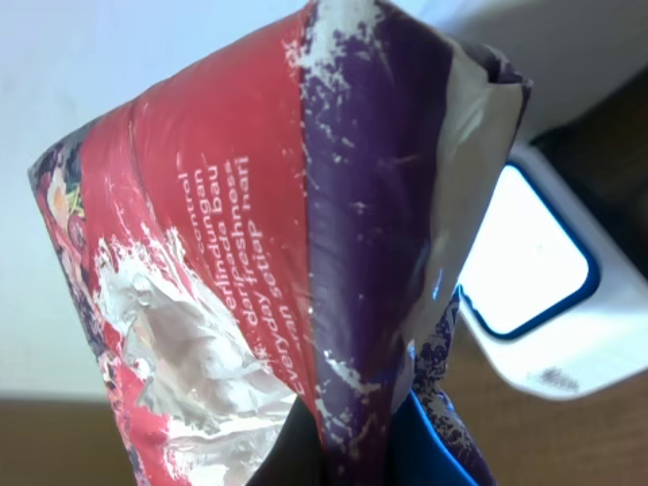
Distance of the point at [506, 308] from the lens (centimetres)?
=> Around 22.1 centimetres
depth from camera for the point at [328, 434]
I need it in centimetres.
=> Around 6.4 centimetres
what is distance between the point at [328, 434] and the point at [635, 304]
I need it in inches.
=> Around 6.7 inches
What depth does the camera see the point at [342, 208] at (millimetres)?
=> Around 56 millimetres
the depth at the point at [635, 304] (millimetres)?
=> Around 176 millimetres
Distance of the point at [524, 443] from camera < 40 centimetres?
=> Yes
